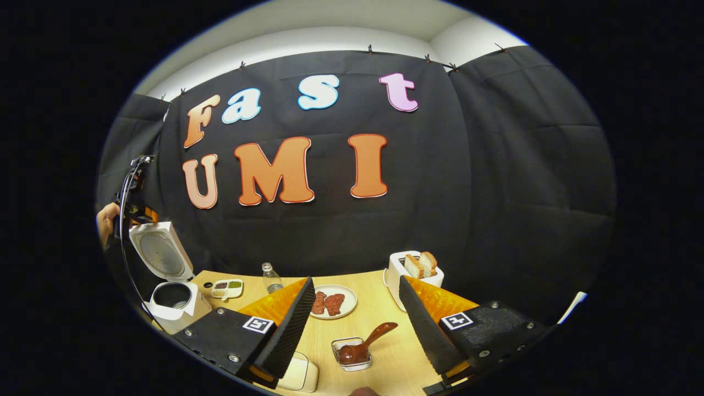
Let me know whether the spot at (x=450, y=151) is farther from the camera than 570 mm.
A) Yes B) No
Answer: A)
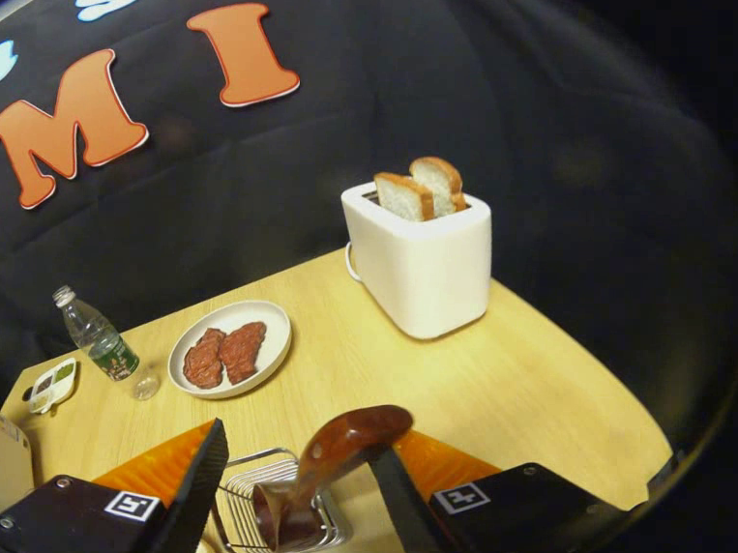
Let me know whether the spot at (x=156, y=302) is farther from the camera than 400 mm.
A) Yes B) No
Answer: A)
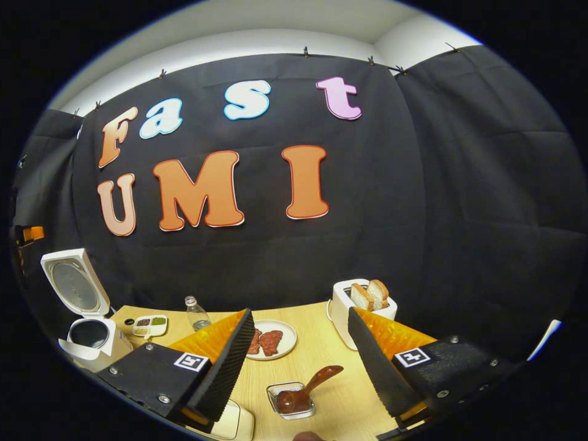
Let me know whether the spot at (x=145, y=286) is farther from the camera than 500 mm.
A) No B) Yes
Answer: B)
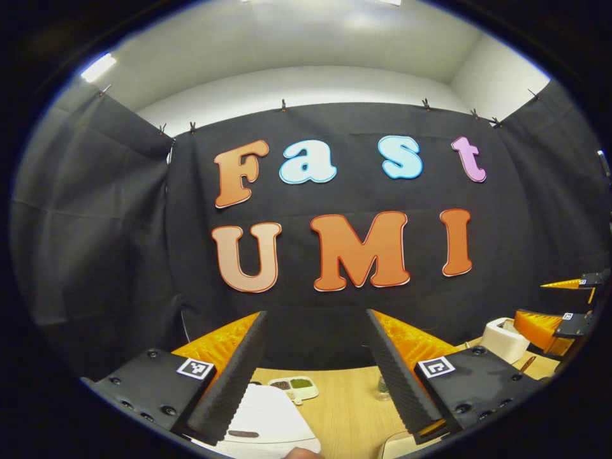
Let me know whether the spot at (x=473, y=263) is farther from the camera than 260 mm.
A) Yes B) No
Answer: A)
